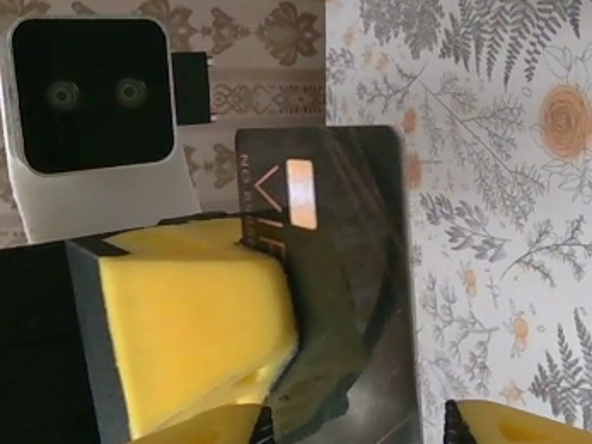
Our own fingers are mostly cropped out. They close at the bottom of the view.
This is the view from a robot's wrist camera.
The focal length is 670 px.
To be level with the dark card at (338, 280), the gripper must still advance 1.7 cm.
